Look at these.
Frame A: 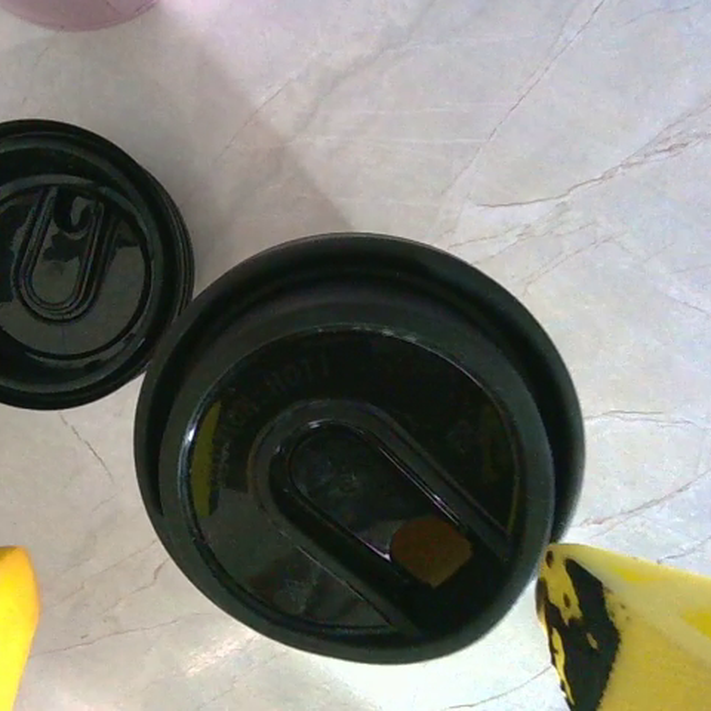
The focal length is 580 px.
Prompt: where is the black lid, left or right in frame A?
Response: Left.

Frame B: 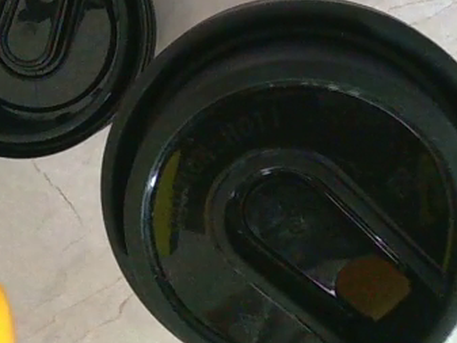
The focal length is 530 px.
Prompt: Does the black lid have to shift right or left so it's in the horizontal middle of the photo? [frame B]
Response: Right.

